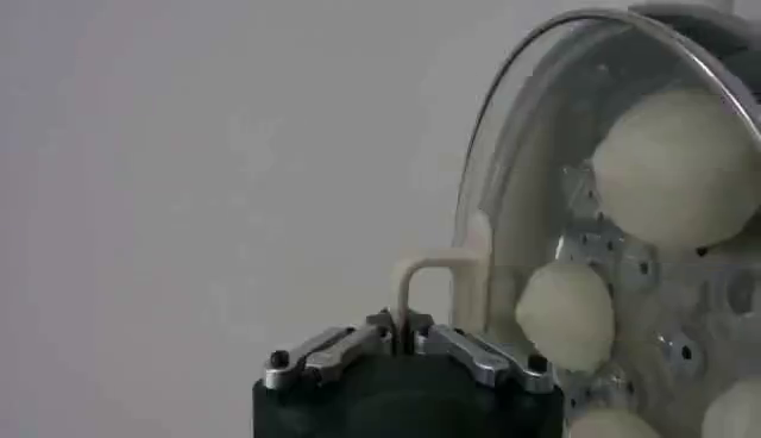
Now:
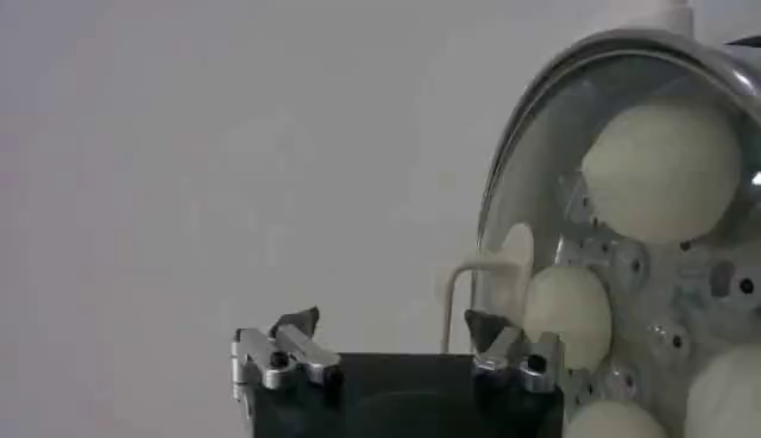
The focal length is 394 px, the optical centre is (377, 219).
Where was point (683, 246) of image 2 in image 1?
[699, 252]
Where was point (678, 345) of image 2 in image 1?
[687, 357]
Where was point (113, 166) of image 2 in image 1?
[89, 145]
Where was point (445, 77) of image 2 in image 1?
[442, 52]
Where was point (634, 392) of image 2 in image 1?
[636, 401]
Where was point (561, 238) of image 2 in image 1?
[563, 233]
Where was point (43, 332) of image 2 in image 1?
[24, 318]
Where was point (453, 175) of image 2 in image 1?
[449, 156]
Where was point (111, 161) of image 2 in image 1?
[86, 140]
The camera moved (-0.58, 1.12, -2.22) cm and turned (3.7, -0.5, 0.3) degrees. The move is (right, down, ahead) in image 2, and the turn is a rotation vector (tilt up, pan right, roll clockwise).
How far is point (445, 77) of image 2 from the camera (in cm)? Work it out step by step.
Match in image 1: (442, 52)
Lens distortion: small
With the camera's turn undone = (442, 52) rotated by (-3.7, 0.5, -0.3) degrees = (443, 81)
Parallax in y = 81 − 77 = 4 px, too small to triangulate
Depth by eye ≈ 51.6 cm
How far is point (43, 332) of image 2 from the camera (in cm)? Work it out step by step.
Match in image 1: (24, 318)
Lens distortion: small
With the camera's turn undone = (24, 318) rotated by (-3.7, 0.5, -0.3) degrees = (24, 347)
Parallax in x = 24 − 43 = -19 px
Pixels from centre = 24 − 377 = -353 px
Depth = (focal length × move right − pixels from centre × move ahead) ÷ parallax = (394 × (-0.58) − (-353) × (-2.22)) ÷ (-19) = (-228.52 − 783.66) ÷ (-19) = -1012.18 ÷ (-19) = 53.3 cm
